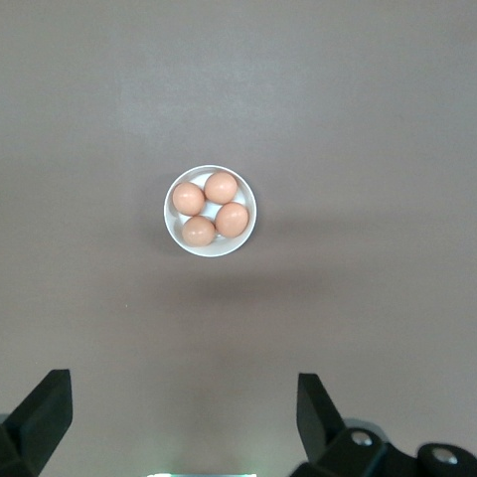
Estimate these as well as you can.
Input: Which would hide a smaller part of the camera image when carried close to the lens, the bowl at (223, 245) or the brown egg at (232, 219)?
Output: the brown egg
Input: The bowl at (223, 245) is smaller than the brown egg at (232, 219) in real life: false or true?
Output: false
